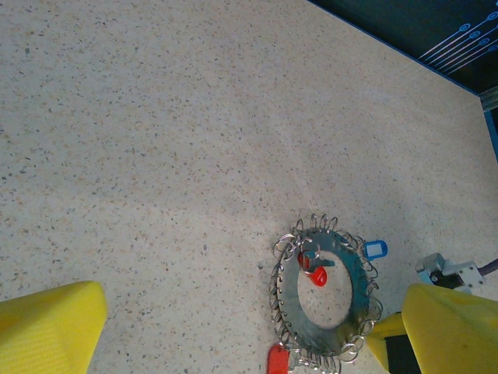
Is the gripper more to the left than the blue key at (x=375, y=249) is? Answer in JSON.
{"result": true}

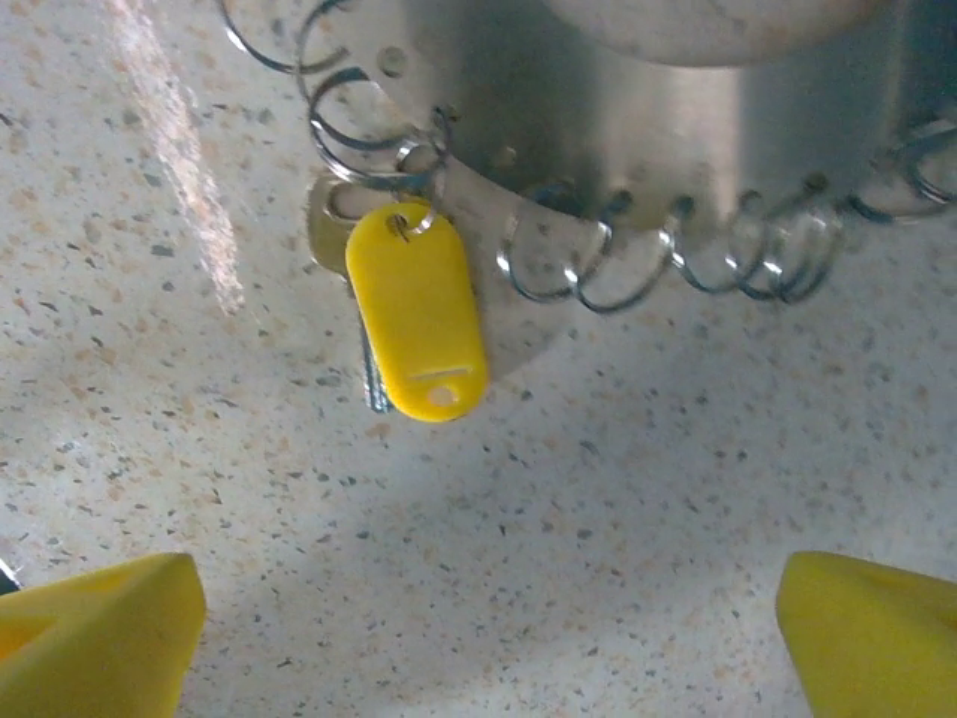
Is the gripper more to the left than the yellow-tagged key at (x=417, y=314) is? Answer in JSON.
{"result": false}

